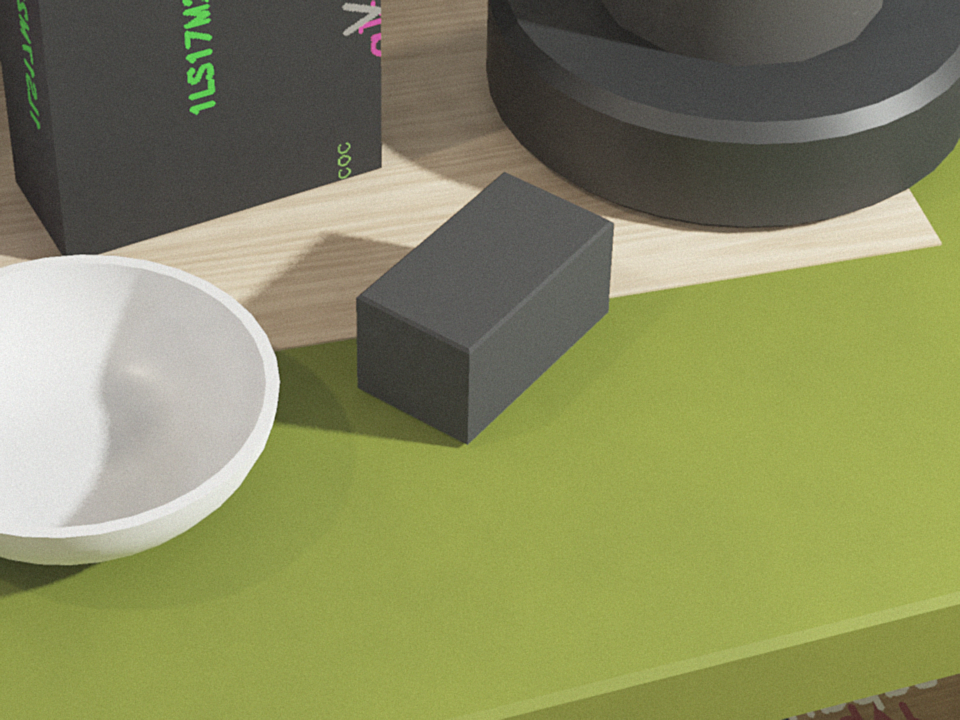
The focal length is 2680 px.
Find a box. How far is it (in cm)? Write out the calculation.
Location: (484, 306)
Opposite edges: (381, 399), (583, 209)
Apparent size = √((583 − 381)² + (399 − 209)²) = 277 px
True size ≈ 6.9 cm
Depth = focal length × true size / apparent size = 2680 × 6.9 / 277 = 66.8 cm
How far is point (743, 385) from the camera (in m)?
0.660
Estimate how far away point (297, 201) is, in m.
0.709
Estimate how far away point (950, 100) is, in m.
0.705
